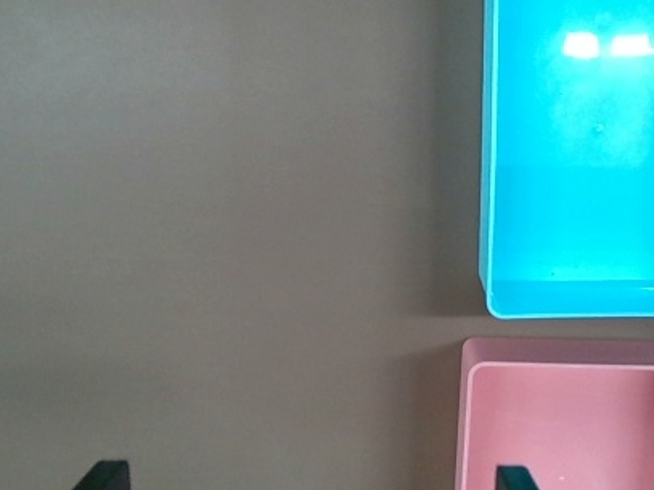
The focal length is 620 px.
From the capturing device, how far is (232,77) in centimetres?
60.6

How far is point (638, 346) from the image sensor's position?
0.59 meters

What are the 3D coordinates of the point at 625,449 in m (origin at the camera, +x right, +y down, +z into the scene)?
(0.315, 0.215, 0.634)

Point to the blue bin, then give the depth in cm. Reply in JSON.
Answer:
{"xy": [627, 106], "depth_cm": 58.4}

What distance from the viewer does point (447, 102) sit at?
594mm

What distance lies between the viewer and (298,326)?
2.112 feet

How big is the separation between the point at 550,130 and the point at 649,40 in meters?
0.12

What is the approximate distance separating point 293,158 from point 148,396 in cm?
29.7

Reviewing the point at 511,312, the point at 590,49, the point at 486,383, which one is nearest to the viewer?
the point at 511,312

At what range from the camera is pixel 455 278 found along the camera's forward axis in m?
0.62

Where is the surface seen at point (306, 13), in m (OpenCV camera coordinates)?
(-0.019, -0.218, 0.590)

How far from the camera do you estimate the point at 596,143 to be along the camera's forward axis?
59.2 cm

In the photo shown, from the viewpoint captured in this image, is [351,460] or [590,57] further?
[351,460]

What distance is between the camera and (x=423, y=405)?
0.65 meters

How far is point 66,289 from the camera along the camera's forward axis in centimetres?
65.5

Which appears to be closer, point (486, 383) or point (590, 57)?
point (590, 57)

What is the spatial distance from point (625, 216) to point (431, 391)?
265mm

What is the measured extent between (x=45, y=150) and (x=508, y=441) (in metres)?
0.56
